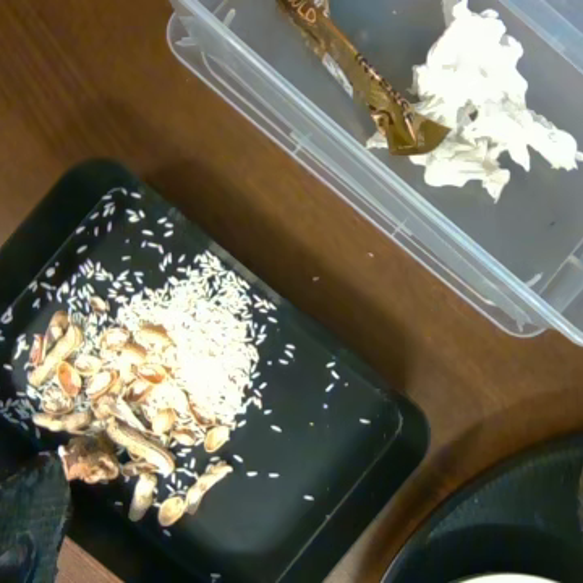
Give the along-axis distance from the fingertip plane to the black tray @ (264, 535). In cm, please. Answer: 16.9 cm
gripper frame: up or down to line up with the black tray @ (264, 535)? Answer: Down
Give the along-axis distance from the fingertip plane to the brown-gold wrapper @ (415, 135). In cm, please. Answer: 25.6 cm
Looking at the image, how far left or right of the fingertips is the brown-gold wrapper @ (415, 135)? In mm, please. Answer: Right: 53 mm
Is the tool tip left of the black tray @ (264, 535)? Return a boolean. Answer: False
